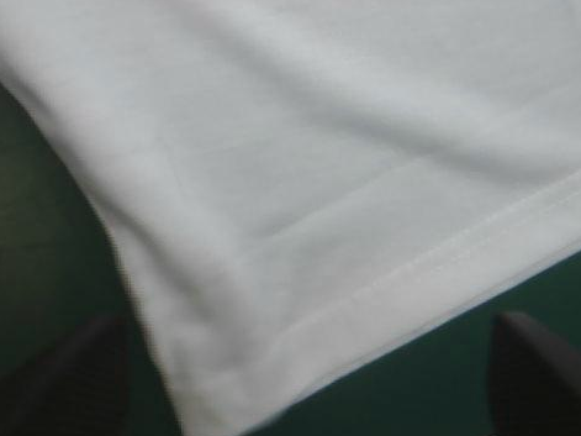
<question>Is the surface at (26, 284) more than 10 inches from where the picture was taken?</question>
<answer>no</answer>
<question>Is distance camera to the surface at (279, 405) smaller than 10 inches?</question>
<answer>yes</answer>
<question>In this picture, how far from the camera is the surface at (271, 278)?</question>
<answer>7.4 inches</answer>
